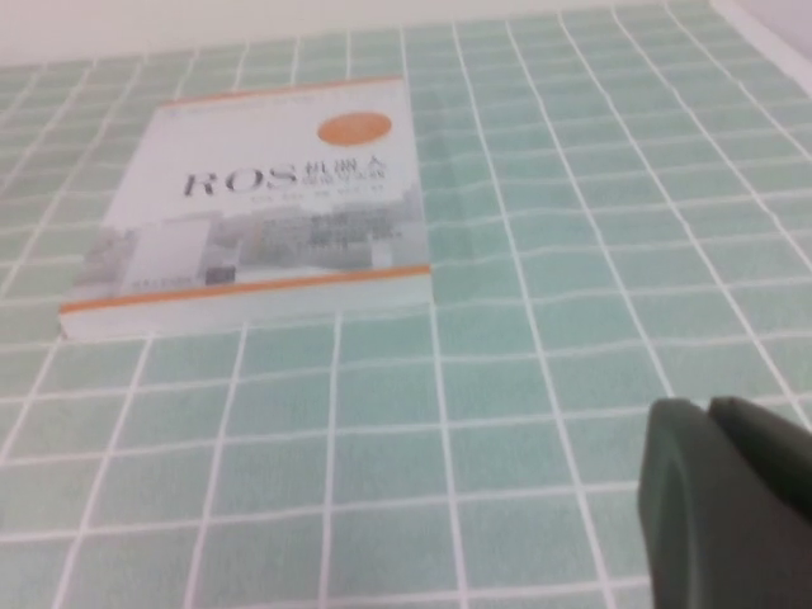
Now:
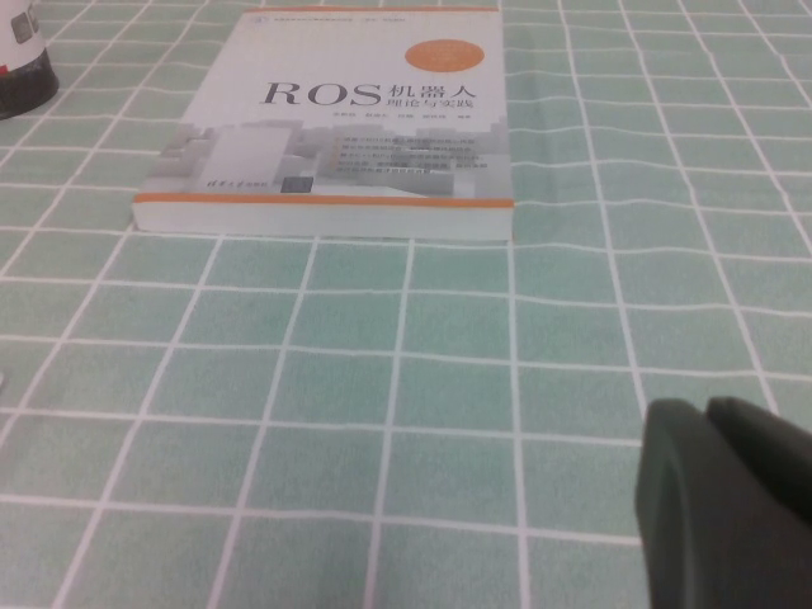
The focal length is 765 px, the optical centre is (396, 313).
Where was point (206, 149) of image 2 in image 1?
[128, 250]
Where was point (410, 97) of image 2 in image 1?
[324, 173]
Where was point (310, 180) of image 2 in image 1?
[232, 269]
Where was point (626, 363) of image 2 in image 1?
[549, 411]
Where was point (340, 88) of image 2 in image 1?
[256, 172]
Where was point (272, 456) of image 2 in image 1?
[214, 554]
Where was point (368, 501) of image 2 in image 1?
[312, 586]
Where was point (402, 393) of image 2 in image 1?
[339, 471]
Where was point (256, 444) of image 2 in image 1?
[198, 545]
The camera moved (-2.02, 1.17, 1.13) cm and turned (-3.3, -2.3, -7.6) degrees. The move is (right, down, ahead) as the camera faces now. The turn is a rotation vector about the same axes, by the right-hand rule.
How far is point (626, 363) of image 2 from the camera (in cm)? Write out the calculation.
Match in image 1: (549, 411)
Lens distortion: small
Without the rotation = (549, 411) rotated by (3.3, 2.3, 7.6) degrees = (569, 389)
Parallax in x = 569 − 626 = -57 px
Pixels from centre = 569 − 396 = 173 px
Depth = (focal length × move right − pixels from centre × move ahead) / parallax = (765 × (-2.02) − 173 × 1.13) / (-57) = (-1545.3 − 195.49) / (-57) = -1740.79 / (-57) = 30.5 cm
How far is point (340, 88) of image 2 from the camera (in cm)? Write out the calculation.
Match in image 1: (256, 172)
Lens distortion: small
Without the rotation = (256, 172) rotated by (3.3, 2.3, 7.6) degrees = (309, 112)
Parallax in x = 309 − 340 = -31 px
Pixels from centre = 309 − 396 = -87 px
Depth = (focal length × move right − pixels from centre × move ahead) / parallax = (765 × (-2.02) − (-87) × 1.13) / (-31) = (-1545.3 − (-98.31)) / (-31) = -1446.99 / (-31) = 46.7 cm
